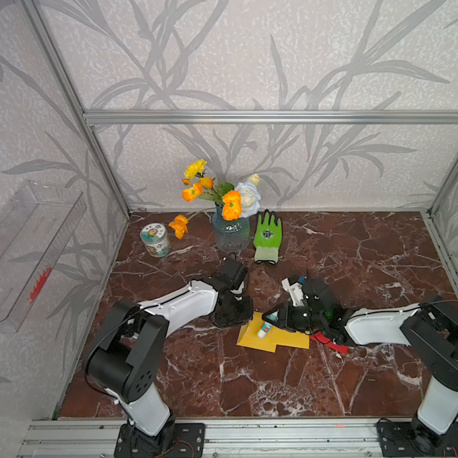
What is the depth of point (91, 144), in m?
1.01
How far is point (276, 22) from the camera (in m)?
0.80
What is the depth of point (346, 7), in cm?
77.2
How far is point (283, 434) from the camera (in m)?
0.78
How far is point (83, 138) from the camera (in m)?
0.99
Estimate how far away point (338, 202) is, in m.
1.25
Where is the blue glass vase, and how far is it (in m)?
(236, 234), 1.034 m
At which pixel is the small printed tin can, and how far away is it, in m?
(156, 239), 1.048 m
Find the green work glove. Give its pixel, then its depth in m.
(267, 239), 1.138 m
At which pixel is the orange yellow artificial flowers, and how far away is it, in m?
(242, 200), 0.797 m
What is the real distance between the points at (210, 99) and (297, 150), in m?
0.32
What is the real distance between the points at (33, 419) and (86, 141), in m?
0.77
